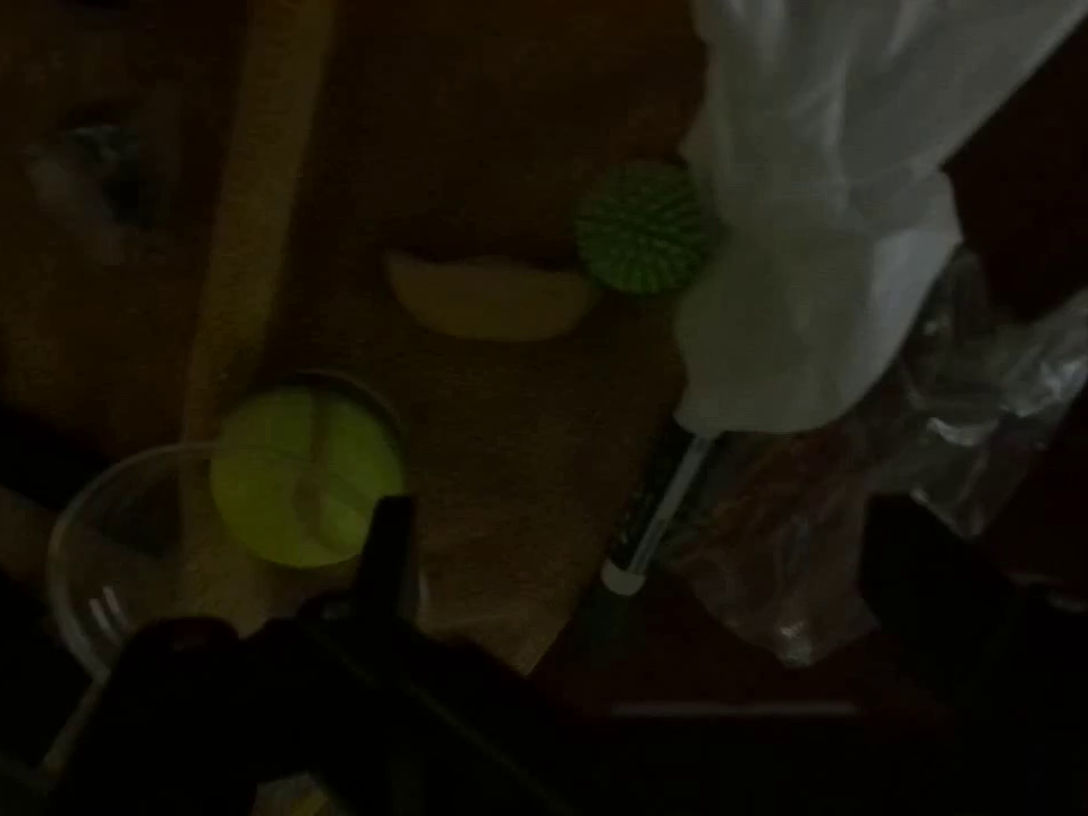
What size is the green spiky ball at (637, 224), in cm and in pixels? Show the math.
Physical size ≈ 3.8 cm
Endpoints: (612, 170), (669, 290)
Size in the image = √((669 - 612)² + (290 - 170)²) = 133 px
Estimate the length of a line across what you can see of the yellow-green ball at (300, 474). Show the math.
Physical size ≈ 5.8 cm
Endpoints: (248, 547), (355, 399)
Size in the image = √((355 - 248)² + (547 - 399)²) = 183 px
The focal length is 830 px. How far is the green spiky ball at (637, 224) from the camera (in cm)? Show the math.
Distance = focal length · physical size / size in the image = 830 · 3.8 / 133 = 23.7 cm
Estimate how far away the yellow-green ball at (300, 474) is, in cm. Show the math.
Distance = focal length · physical size / size in the image = 830 · 5.8 / 183 = 26.3 cm
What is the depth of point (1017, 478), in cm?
25.9
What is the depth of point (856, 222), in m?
0.211
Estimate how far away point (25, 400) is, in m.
0.304
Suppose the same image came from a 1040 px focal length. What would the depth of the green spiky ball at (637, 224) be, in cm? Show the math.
Distance = focal length · physical size / size in the image = 1040 · 3.8 / 133 = 29.7 cm
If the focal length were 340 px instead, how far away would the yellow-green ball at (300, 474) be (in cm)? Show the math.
Distance = focal length · physical size / size in the image = 340 · 5.8 / 183 = 10.8 cm
